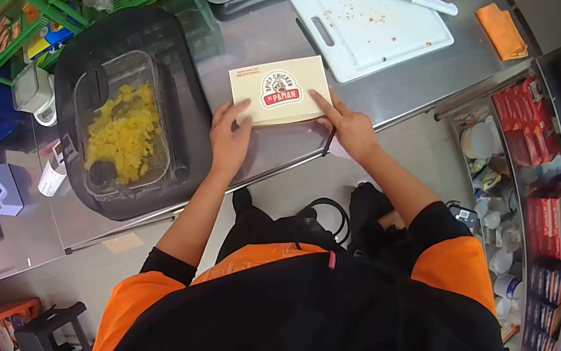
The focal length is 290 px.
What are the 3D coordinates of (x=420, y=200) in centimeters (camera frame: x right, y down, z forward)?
(22.4, 3.9, 41.4)

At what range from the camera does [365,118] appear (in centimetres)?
49.7

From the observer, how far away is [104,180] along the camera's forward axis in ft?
1.641

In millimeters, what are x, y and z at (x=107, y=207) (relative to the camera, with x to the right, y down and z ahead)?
(-385, 75, 557)

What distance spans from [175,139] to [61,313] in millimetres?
1805

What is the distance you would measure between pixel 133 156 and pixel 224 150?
22.5cm

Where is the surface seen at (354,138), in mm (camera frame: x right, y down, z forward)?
(130, -63, 488)

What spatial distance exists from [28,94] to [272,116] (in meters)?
0.614

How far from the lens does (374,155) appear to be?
0.480m

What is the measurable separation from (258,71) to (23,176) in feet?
2.607

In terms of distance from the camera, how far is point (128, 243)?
1.158 metres

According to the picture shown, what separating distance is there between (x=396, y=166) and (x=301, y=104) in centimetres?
19.9

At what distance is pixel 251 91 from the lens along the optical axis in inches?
19.72

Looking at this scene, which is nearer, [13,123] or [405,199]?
[405,199]

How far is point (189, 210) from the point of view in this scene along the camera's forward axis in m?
0.421

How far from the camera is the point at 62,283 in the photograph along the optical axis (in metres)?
1.578

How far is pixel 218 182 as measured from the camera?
0.444 meters

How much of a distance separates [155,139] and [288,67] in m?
0.304

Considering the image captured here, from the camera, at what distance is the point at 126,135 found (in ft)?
1.702
